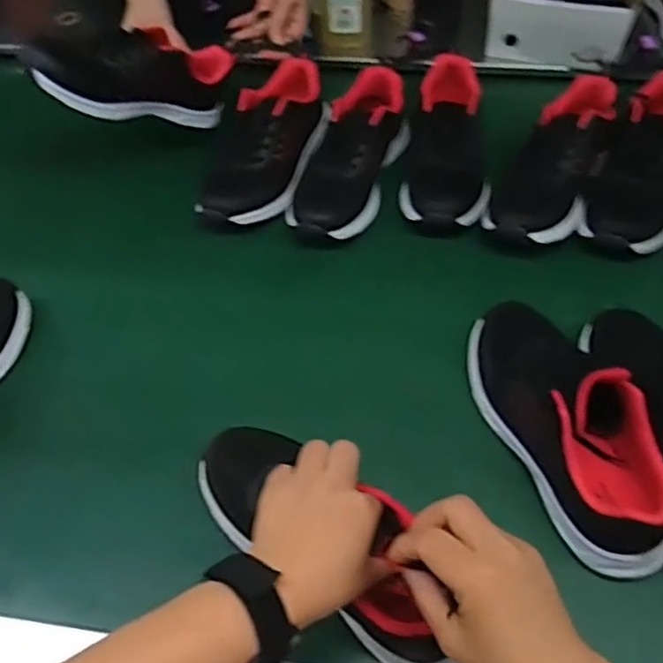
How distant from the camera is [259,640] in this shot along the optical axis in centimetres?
36.0

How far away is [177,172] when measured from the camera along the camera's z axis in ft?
2.779

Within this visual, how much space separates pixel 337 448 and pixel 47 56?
50.6 centimetres

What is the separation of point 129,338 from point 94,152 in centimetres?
33.7

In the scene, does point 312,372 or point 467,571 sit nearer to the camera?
point 467,571

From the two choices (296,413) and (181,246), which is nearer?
(296,413)

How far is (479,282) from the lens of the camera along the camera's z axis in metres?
0.675

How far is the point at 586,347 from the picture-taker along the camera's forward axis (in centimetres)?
63.8

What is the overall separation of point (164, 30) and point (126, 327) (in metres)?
0.349

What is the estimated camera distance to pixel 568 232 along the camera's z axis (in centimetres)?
72.3

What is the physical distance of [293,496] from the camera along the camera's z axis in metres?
0.428

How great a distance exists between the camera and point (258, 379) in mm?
656

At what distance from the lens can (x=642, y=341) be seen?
600mm

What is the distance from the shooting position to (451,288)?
0.675m

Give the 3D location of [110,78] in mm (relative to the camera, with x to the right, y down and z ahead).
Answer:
(-240, -276, 731)

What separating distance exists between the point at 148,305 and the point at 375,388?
0.910 ft

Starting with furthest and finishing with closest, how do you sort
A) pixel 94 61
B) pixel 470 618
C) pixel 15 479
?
1. pixel 94 61
2. pixel 15 479
3. pixel 470 618

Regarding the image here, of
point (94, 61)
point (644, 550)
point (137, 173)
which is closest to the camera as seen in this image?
point (644, 550)

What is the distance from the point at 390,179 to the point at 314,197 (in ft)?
0.342

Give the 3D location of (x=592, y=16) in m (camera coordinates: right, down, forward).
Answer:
(0.334, -0.403, 0.854)

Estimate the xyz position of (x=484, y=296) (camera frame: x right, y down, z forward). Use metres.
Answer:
(0.152, -0.035, 0.667)

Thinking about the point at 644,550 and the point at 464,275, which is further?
the point at 464,275

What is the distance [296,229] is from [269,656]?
47.2 centimetres
